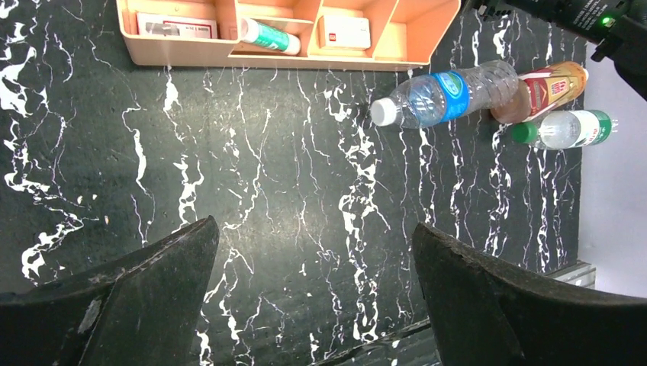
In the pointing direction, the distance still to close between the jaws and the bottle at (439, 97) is 23.3 cm.
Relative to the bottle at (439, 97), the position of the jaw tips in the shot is lower.
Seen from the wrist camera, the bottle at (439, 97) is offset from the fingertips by 13.7 cm to the right.
